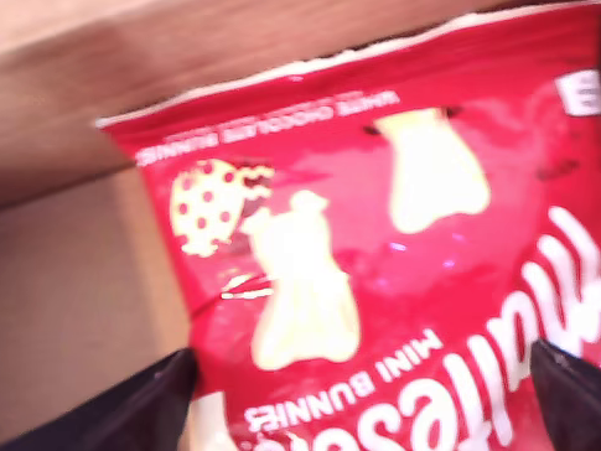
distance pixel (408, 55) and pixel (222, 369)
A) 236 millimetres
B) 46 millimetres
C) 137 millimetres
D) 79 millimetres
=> D
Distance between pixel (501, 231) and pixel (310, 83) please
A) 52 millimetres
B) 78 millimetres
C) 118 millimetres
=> A
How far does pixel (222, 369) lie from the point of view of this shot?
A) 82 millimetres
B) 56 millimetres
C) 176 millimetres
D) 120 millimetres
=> D
